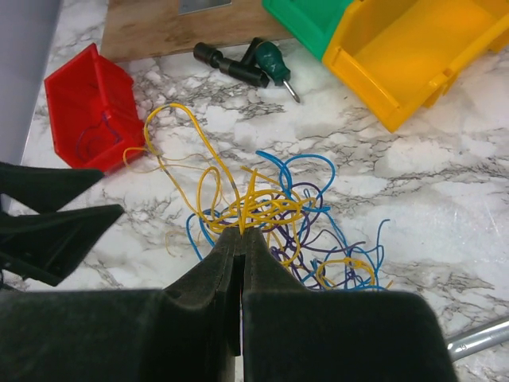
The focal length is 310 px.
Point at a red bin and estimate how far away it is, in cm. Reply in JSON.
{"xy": [96, 123], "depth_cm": 55.6}
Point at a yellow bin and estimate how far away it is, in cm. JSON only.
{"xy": [398, 52], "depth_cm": 36.6}
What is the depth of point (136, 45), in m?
0.535
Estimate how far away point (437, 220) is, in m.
0.336
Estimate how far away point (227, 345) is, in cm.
6.7
